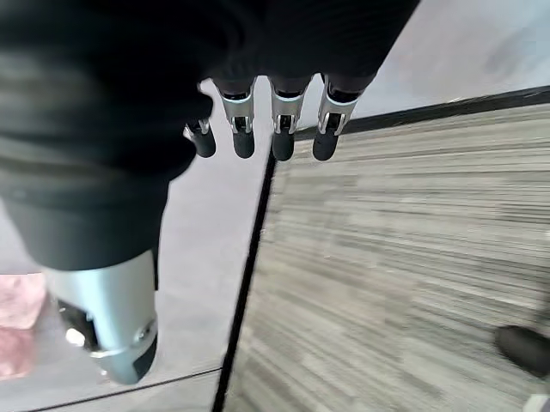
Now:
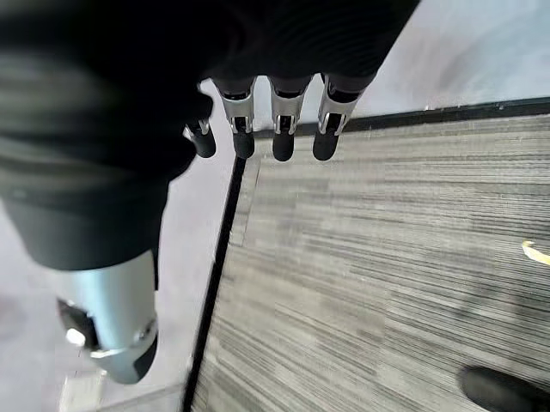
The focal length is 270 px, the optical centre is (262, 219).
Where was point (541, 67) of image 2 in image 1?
out of view
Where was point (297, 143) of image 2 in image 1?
hidden
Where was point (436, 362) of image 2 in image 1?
[462, 349]
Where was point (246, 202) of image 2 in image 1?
[277, 202]
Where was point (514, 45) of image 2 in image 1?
[528, 34]
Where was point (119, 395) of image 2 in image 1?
[163, 370]
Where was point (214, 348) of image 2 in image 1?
[247, 337]
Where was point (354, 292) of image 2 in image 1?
[380, 283]
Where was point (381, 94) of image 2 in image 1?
[404, 90]
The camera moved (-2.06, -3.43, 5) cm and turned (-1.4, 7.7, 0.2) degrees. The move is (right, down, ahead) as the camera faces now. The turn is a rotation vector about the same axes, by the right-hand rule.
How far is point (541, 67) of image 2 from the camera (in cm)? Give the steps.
In image 1: out of view, so can't triangulate
Depth by eye ≈ 37.9 cm
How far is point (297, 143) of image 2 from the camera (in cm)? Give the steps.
In image 1: hidden, so can't triangulate
Depth by eye ≈ 85.0 cm
